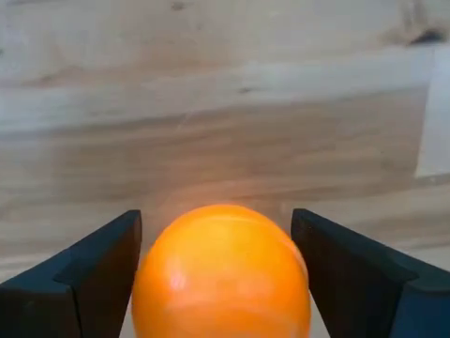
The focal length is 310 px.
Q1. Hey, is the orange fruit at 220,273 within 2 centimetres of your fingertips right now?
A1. no

